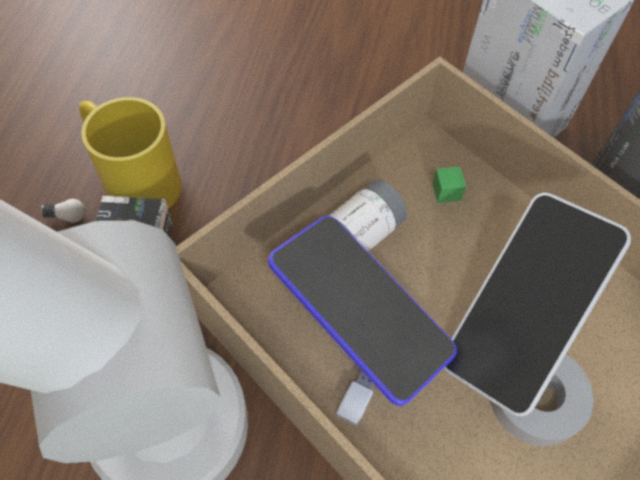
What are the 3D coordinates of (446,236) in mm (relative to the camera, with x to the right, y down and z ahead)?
(110, -3, 568)

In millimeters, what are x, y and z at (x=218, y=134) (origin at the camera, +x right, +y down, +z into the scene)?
(-97, -101, 624)

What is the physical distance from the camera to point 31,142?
2.014 ft

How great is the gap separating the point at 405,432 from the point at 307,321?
115mm

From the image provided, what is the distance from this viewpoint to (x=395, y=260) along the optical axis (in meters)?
0.555

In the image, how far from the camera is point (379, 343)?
18.43 inches

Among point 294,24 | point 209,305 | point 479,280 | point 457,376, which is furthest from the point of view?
point 294,24

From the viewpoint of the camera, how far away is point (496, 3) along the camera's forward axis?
0.532 m

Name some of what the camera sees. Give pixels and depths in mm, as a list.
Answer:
- bulb (65, 210): 555 mm
- phone (363, 309): 479 mm

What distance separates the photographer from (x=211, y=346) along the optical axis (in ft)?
1.690

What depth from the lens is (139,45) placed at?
0.682 meters

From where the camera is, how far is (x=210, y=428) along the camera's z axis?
44.8 centimetres

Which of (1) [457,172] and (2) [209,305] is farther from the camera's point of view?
(1) [457,172]

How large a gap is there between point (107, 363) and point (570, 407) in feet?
1.119

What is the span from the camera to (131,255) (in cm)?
32.1

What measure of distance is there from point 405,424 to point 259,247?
0.190 metres

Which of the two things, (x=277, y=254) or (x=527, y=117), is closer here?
(x=277, y=254)

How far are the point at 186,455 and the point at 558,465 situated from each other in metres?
0.266
